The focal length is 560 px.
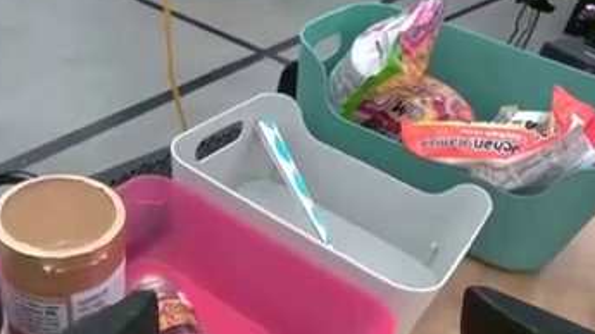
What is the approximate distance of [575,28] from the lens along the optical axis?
11.984 ft

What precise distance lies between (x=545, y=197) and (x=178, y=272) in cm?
25.8

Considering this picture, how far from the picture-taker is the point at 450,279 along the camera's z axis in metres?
0.43

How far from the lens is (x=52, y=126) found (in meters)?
1.96

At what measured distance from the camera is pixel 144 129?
6.740 ft

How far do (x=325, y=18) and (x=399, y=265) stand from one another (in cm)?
22.8

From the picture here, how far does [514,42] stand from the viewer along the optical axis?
1.11 m

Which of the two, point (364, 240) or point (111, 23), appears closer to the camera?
point (364, 240)

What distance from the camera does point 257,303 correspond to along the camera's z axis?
35.2 centimetres

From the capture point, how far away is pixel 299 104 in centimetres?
47.0

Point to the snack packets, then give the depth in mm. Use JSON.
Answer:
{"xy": [483, 135], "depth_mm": 401}

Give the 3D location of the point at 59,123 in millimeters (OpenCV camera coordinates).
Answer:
(-864, -160, 1978)

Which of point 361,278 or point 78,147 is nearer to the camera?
point 361,278

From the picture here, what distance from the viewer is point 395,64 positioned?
0.45 meters

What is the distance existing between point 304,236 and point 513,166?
164 mm

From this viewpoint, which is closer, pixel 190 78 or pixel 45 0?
pixel 190 78

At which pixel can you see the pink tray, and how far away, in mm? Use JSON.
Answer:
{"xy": [268, 322], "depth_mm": 353}

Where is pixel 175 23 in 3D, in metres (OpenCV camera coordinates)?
(-0.644, -0.749, 2.933)

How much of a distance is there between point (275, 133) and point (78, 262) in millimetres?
248
